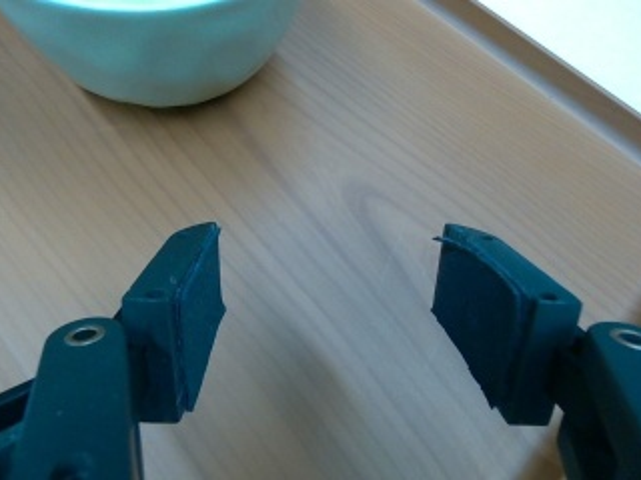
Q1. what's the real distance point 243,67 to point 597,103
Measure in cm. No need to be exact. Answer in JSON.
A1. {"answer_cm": 16}

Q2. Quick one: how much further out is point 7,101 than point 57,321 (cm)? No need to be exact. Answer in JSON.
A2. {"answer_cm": 3}

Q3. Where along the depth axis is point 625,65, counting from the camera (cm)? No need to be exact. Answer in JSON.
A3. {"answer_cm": 23}

